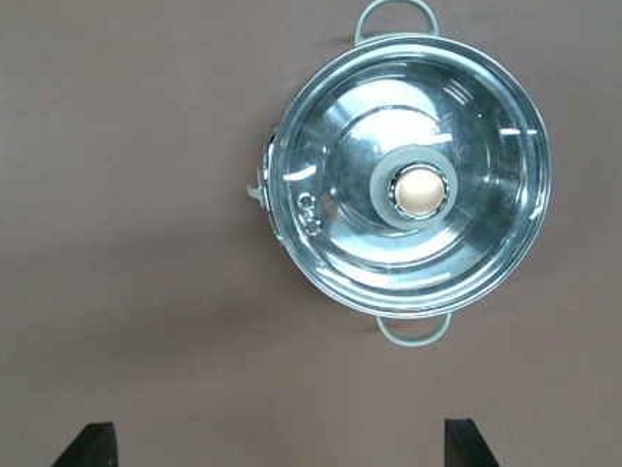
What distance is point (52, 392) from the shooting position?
2.144 ft

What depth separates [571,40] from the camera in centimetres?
56.6

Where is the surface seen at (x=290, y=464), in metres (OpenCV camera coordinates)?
(-0.024, 0.276, 0.663)

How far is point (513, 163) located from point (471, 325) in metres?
0.22

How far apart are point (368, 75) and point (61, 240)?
1.254 feet

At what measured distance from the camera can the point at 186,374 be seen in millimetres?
645

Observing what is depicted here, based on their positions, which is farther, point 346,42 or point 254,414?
point 254,414

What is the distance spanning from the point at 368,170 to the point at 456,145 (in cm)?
8.8

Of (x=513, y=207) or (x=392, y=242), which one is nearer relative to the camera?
(x=513, y=207)

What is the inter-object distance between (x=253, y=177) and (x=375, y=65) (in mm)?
193

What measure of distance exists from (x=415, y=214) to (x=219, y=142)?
0.26 metres

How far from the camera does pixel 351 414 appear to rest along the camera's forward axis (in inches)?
25.61

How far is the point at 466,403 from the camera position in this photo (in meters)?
0.65

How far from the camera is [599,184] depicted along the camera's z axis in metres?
0.59

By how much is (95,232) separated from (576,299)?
54.2cm

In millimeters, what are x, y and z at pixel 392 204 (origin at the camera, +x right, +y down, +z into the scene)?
(63, -22, 426)

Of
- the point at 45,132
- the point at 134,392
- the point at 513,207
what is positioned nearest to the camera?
the point at 513,207

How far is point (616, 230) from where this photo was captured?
0.60 metres

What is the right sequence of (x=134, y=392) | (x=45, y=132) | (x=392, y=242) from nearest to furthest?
(x=392, y=242)
(x=45, y=132)
(x=134, y=392)

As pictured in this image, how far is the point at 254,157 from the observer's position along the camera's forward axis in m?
0.60

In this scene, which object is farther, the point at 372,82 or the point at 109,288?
the point at 109,288

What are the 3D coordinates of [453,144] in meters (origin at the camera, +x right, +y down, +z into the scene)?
(0.138, -0.087, 0.537)

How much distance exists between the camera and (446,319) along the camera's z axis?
58.7 centimetres
